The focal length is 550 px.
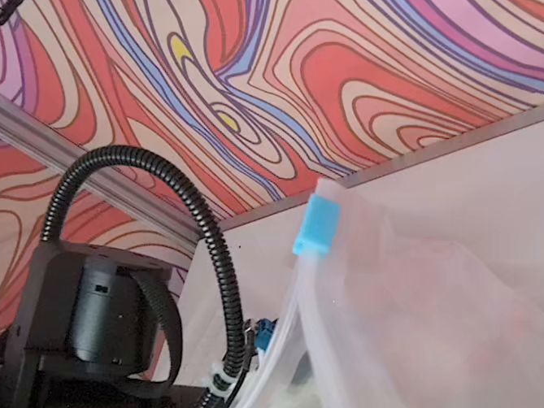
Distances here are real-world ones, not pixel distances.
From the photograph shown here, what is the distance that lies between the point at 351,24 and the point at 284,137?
199 mm

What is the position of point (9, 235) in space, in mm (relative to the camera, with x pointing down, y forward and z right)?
(44, 822, -342)

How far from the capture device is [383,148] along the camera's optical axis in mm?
668

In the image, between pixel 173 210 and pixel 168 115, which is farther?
pixel 173 210

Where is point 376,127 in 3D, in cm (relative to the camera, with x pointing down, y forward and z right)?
(-8.4, 64.6, 12.7)

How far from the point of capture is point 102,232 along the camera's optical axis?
0.899 meters

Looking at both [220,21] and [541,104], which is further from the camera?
[220,21]

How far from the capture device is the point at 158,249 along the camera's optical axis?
94.5cm

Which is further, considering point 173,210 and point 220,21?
point 173,210

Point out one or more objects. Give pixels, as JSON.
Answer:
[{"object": "bag", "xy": [473, 397]}]

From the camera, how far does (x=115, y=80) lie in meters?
0.744

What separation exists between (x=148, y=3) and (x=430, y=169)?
0.339 m

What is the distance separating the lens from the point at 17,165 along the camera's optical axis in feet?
2.794

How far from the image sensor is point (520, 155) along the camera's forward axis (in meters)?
0.504

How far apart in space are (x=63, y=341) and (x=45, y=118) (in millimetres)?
614

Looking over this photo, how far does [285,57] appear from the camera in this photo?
616 millimetres

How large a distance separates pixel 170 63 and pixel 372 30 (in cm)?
25.4

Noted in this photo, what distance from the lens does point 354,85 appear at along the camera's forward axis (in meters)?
0.609
